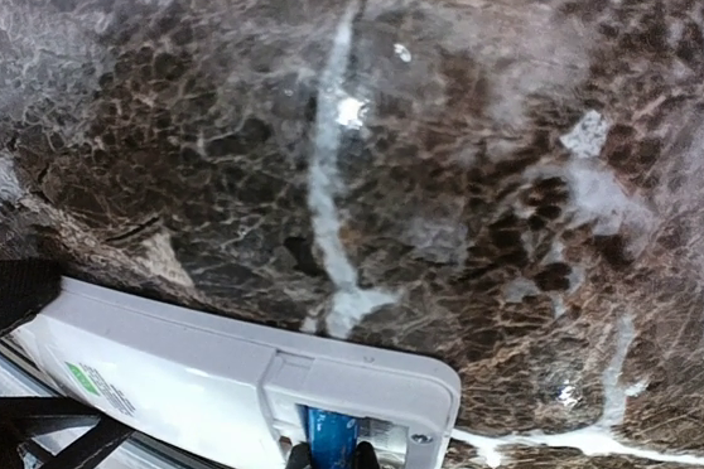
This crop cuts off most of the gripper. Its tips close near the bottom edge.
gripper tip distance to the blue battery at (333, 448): 0.6 in
